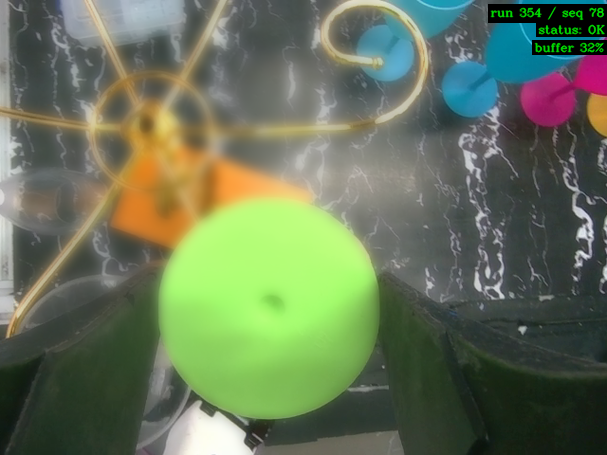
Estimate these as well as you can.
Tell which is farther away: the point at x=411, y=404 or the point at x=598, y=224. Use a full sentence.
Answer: Comparing how far the point at x=411, y=404 and the point at x=598, y=224 are from the camera, the farther is the point at x=598, y=224.
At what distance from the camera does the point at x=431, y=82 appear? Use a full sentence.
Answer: In this image, the depth of the point at x=431, y=82 is roughly 54.2 centimeters.
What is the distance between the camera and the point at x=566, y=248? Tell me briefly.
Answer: The depth of the point at x=566, y=248 is 55.4 centimeters.
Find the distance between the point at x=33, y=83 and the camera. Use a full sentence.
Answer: The z-distance from the camera to the point at x=33, y=83 is 47.7 centimeters.
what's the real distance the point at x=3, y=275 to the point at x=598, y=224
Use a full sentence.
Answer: The distance of the point at x=3, y=275 from the point at x=598, y=224 is about 76.4 centimeters.
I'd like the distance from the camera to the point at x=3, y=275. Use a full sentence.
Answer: Looking through the camera, the point at x=3, y=275 is about 47.4 centimeters away.
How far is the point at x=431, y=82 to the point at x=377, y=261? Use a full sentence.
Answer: The distance of the point at x=431, y=82 from the point at x=377, y=261 is about 24.2 centimeters.
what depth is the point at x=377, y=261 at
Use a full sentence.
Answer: From the viewpoint of this photo, the point at x=377, y=261 is 52.1 centimeters away.
